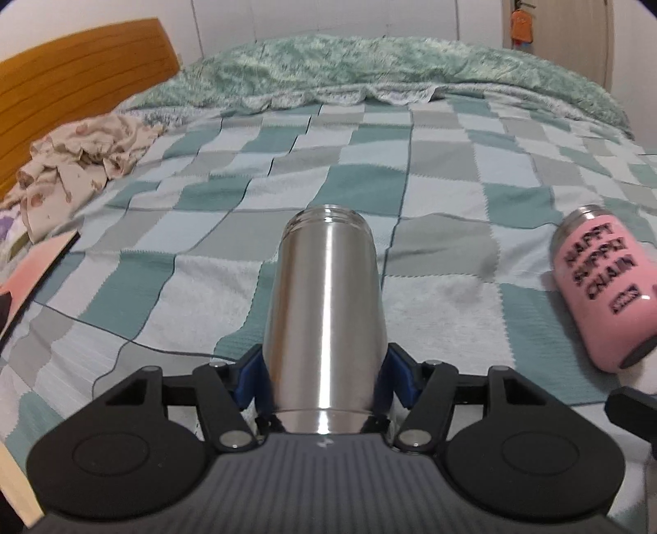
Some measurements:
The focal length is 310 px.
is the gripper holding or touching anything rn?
Yes, it has a shiny stainless steel cylinder, like a cup or flask, between its fingers.
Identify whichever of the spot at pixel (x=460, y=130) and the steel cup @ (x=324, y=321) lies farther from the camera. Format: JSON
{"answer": "spot at pixel (x=460, y=130)"}
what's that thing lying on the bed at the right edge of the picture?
It's a pink cylindrical container with a metal rim and black lettering, lying on its side.
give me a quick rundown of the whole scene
The view looks across a bed with a green, grey and white checked patchwork cover, with a wooden headboard on the left and a green patterned bedspread or blanket bunched at the far side. A shiny metal cylinder sits between the black gripper's fingers, and a pink container with black lettering lies to the right. There's a crumpled beige patterned cloth on the left and part of a door in the background.
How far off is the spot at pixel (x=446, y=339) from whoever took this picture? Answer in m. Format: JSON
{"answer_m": 0.189}
